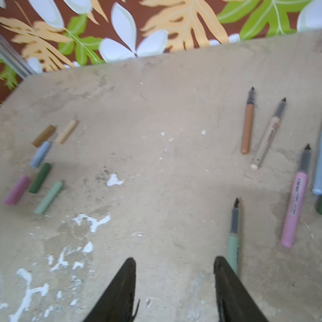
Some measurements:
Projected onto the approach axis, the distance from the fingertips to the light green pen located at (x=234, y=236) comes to 8.4 centimetres.
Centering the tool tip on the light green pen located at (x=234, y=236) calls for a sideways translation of 6.9 centimetres right.
